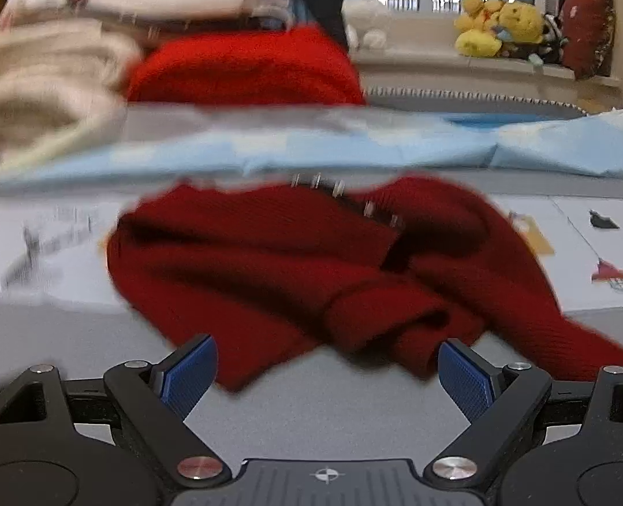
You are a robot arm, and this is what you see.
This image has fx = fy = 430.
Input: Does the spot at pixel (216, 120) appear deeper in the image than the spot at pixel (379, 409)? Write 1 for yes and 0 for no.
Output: 1
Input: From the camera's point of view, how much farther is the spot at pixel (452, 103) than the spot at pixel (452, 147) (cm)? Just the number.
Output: 42.2
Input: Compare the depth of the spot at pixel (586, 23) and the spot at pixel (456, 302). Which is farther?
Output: spot at pixel (586, 23)
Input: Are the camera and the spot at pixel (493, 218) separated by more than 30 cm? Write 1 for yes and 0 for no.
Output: 1
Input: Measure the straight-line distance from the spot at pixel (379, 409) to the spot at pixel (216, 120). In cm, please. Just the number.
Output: 79.9
